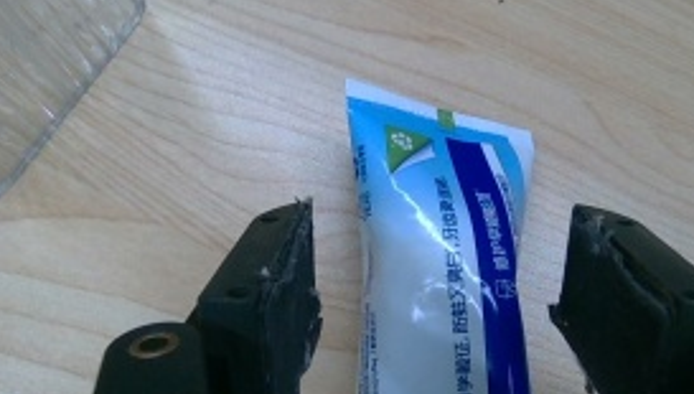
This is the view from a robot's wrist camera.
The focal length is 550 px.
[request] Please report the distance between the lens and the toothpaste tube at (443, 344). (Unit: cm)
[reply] 11.8
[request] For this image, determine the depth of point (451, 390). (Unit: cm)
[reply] 11.5
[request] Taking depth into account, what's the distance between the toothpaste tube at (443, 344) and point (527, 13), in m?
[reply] 0.122
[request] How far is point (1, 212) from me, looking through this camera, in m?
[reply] 0.163
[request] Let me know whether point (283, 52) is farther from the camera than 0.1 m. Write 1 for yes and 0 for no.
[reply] 1
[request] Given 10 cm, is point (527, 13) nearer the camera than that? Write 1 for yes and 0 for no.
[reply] 0
